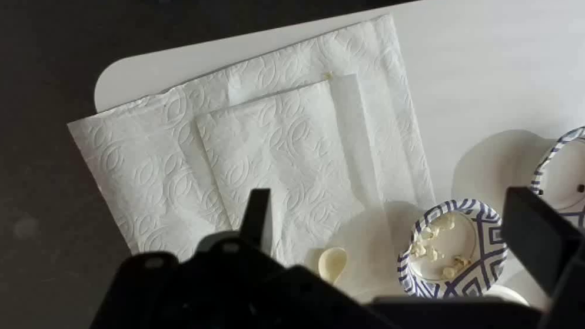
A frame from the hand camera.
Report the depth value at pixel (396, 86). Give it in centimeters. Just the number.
48.8

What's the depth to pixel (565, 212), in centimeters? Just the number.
58.3

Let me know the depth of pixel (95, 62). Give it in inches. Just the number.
43.6

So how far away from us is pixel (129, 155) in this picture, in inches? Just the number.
18.0

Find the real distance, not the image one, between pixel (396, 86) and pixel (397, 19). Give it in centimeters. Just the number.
7.3

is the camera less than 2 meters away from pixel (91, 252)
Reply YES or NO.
YES.

